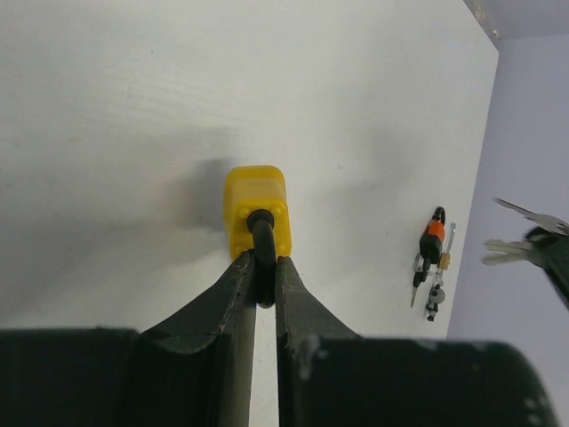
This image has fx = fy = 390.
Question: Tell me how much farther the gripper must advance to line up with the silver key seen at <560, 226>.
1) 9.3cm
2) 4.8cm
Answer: 2

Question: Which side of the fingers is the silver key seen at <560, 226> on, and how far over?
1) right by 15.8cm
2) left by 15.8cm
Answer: 1

